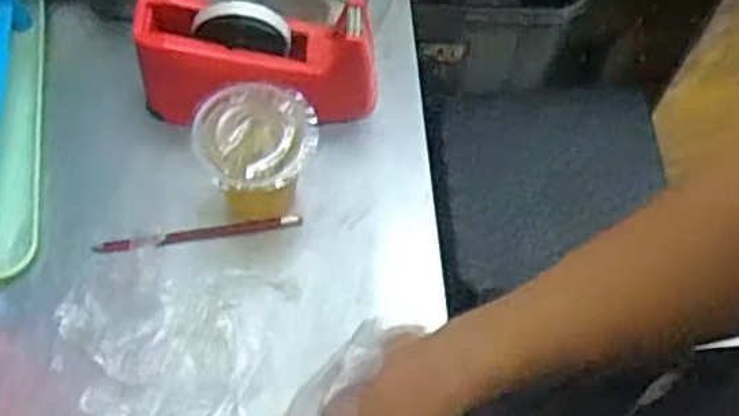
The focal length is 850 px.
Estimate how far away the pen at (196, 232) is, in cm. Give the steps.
Opposite edges: (91, 250), (302, 220)
True size across the view ≈ 18.0 cm
Size in pixels = √((302 − 91)² + (250 − 220)²) = 213 px
Depth = focal length × true size ÷ size in pixels = 850 × 18.0 ÷ 213 = 71.8 cm
